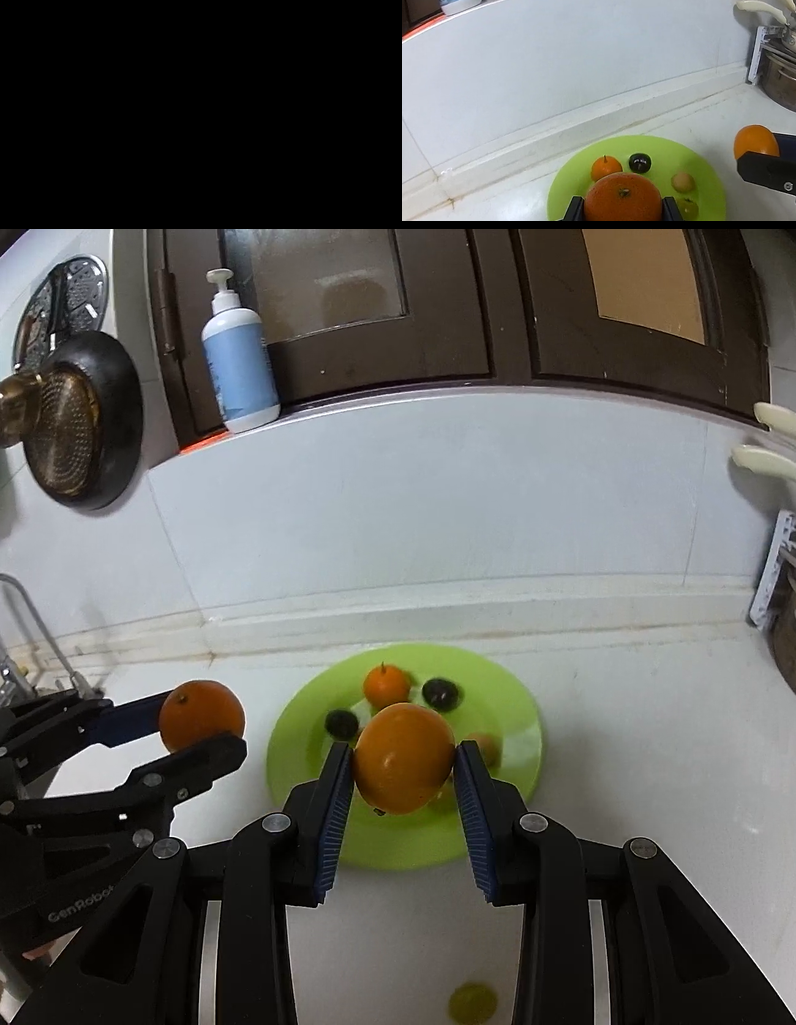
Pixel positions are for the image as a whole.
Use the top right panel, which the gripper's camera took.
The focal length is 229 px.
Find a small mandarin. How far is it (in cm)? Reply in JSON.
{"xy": [606, 166], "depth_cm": 28.0}
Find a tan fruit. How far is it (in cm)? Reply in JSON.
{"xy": [683, 181], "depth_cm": 27.0}
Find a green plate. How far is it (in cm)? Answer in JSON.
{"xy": [710, 200], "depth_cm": 25.7}
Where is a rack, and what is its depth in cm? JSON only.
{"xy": [756, 56], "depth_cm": 46.3}
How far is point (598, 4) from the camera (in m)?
0.263
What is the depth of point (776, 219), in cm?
23.7
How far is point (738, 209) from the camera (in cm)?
25.8
